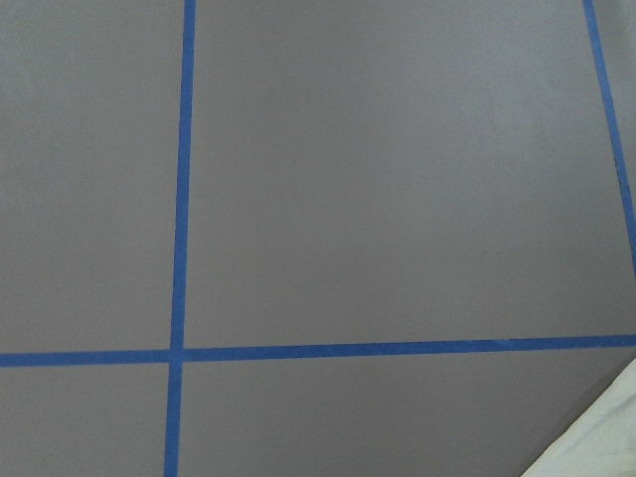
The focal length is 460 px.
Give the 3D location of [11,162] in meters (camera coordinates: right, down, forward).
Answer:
(-0.251, -0.064, 0.376)

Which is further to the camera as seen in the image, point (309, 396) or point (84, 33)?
point (84, 33)

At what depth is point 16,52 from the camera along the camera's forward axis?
0.397 metres

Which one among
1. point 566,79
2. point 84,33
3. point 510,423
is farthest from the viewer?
point 566,79

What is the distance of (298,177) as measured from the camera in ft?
1.307

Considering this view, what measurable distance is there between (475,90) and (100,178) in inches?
13.50

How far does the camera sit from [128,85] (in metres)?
0.401

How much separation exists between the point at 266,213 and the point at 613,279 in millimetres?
311

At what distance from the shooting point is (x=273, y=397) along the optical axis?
35.8 centimetres

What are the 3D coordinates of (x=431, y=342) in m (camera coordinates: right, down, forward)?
(0.093, 0.083, 0.380)

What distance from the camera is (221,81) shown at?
1.345 ft

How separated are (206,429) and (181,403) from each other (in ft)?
0.089

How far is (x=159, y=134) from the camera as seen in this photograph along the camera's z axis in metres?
0.394

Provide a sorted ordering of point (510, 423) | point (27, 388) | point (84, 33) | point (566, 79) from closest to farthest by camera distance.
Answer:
point (27, 388) < point (510, 423) < point (84, 33) < point (566, 79)

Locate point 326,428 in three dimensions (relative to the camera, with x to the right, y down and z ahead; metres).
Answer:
(0.006, 0.145, 0.357)

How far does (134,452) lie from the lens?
1.113 feet

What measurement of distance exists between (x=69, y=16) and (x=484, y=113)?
0.386 metres

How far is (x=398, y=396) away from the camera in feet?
1.206

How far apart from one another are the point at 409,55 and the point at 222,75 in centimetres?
17.6

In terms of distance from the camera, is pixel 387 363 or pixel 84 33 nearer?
pixel 387 363

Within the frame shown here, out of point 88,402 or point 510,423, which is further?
point 510,423

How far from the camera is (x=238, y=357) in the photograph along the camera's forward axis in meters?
0.362

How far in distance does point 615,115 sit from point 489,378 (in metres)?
0.284
